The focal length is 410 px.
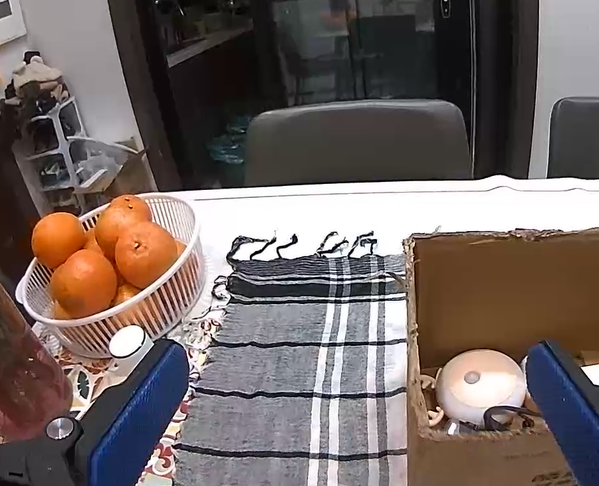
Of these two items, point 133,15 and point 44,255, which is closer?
point 44,255

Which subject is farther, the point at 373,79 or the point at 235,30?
the point at 235,30

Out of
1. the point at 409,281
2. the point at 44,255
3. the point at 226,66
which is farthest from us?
the point at 226,66

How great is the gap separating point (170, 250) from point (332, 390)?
0.214m

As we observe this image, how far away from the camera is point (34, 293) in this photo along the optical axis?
44.5 cm

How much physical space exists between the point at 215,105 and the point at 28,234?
1.204m

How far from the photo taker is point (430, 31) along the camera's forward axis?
126.6cm

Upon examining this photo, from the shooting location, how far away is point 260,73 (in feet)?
4.815

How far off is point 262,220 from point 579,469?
55.4 centimetres

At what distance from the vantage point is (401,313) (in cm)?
40.5

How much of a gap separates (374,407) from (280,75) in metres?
1.387

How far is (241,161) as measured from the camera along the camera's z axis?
2.054m

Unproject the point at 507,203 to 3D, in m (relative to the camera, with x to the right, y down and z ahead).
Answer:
(0.296, -0.056, 0.529)

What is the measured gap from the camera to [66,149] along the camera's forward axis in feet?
4.977

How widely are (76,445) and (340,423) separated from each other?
28.4 cm

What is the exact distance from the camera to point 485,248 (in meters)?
0.251

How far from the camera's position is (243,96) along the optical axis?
2426 mm

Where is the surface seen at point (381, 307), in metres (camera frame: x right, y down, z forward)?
(0.085, 0.068, 0.419)

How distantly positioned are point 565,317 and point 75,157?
1815mm

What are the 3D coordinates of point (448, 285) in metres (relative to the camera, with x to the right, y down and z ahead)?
(0.105, 0.031, 0.275)

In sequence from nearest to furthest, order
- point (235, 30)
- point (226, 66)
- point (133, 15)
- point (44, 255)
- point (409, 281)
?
point (409, 281), point (44, 255), point (133, 15), point (226, 66), point (235, 30)

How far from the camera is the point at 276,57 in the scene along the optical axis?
141.9cm

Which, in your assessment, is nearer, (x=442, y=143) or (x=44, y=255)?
(x=44, y=255)
